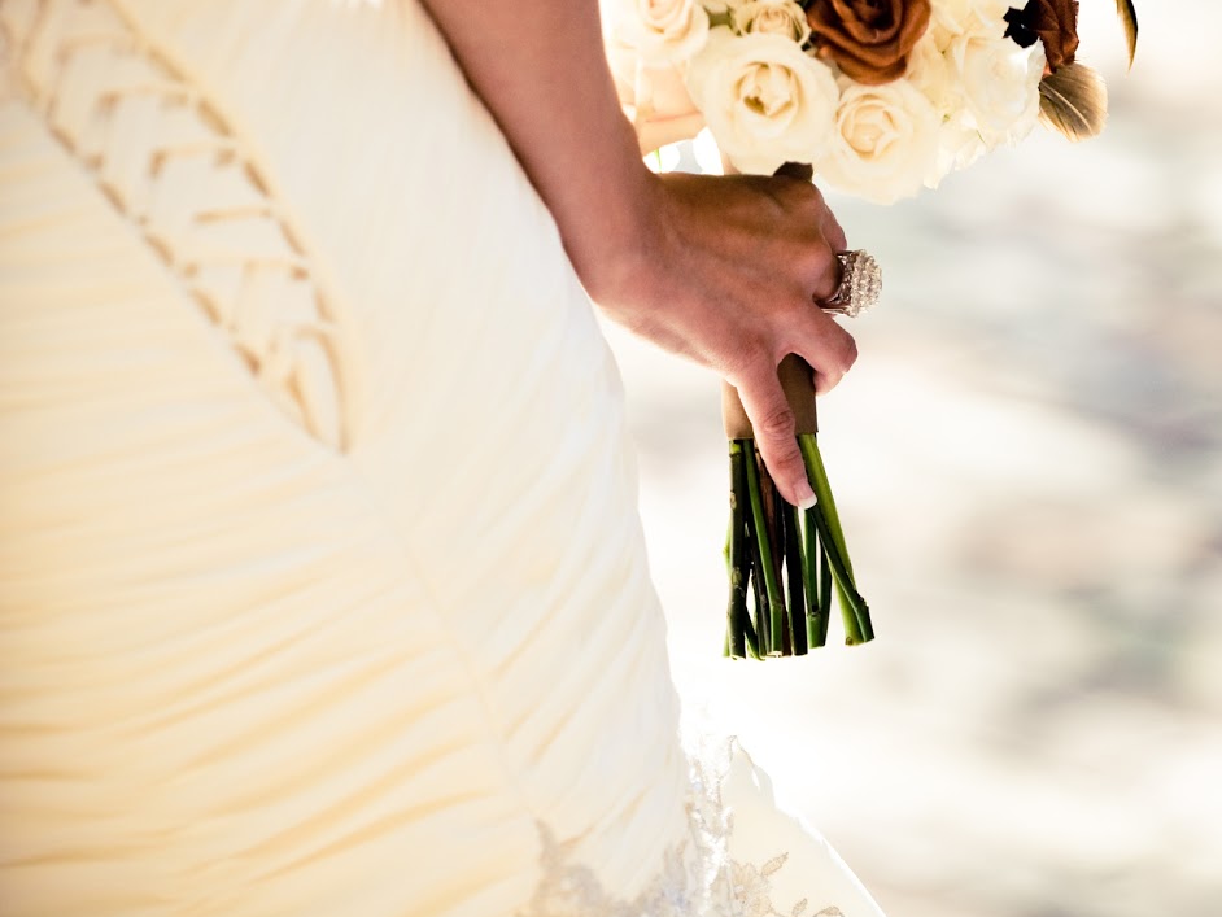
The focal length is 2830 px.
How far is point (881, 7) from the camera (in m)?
1.106
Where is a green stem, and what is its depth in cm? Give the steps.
Pixel: (764, 564)
Edges: (750, 446), (777, 656)
Apparent size = sqrt((777 - 750)^2 + (656 - 446)^2) = 212 px
Actual size: about 9.3 cm
Depth = focal length * actual size / apparent size = 2830 * 9.3 / 212 = 124.1 cm
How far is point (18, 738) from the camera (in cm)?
89.6
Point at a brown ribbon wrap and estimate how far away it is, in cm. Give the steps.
Pixel: (788, 367)
Edges: (750, 440), (784, 162)
Apparent size = sqrt((784 - 750)^2 + (440 - 162)^2) = 280 px
Actual size: about 11.5 cm
Depth = focal length * actual size / apparent size = 2830 * 11.5 / 280 = 116.2 cm
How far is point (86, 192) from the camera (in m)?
0.869
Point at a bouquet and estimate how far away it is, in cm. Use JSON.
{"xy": [825, 65], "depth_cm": 111.2}
